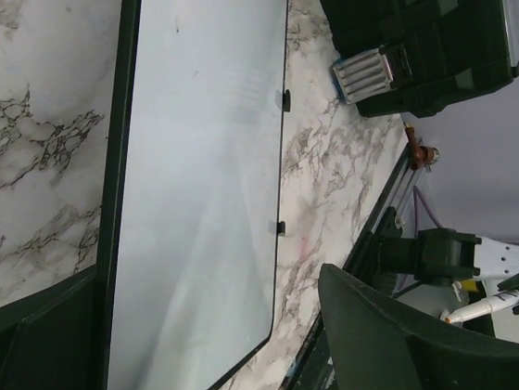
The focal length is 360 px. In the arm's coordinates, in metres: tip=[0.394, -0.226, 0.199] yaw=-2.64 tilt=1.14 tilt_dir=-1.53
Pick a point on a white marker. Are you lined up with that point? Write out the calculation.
White marker: pixel (503, 301)
Spot straight below the gripper: (182, 271)
Error right in the image ≈ 0.191 m
Error up in the image ≈ -0.022 m
Image right, in the arm's axes = (cos(yaw), sin(yaw)) = (cos(-2.64), sin(-2.64)) = (-0.877, -0.481)
Image up, in the arm's axes = (-sin(yaw), cos(yaw)) = (0.481, -0.877)
Move = error right × image right + error up × image up = 0.191 × (-0.877, -0.481) + (-0.022) × (0.481, -0.877) = (-0.178, -0.073) m
New position = tip + move = (0.394, -0.226) + (-0.178, -0.073) = (0.216, -0.299) m
Length of the move = √((-0.178)² + (-0.073)²) = 0.192 m
Lined up (within 0.02 m)? 0.192 ≥ 0.02, so no
